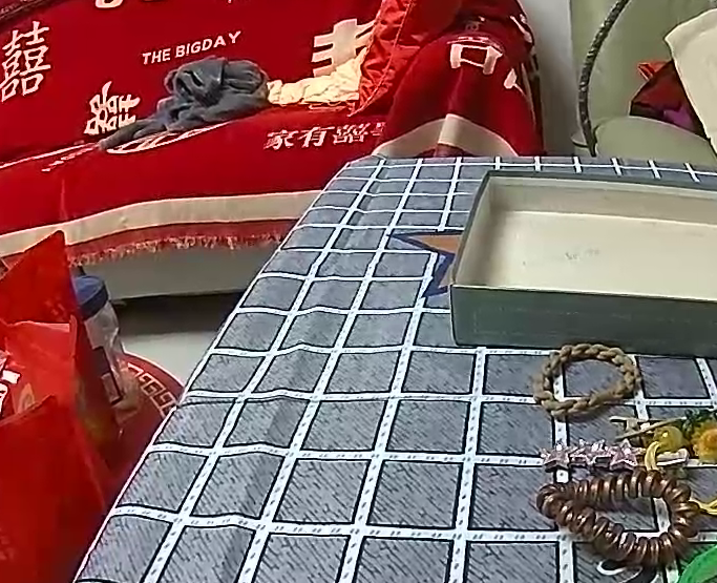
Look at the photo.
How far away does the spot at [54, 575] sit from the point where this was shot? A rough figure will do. Looks like 36 cm.
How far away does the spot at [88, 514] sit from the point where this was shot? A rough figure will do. Looks like 38 cm.
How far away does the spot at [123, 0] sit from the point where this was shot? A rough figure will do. Looks like 179 cm.
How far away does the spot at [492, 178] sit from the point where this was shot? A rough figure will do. Looks like 51 cm.
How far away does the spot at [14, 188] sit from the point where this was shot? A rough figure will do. Looks like 145 cm.
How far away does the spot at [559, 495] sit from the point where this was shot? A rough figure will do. Looks like 22 cm.
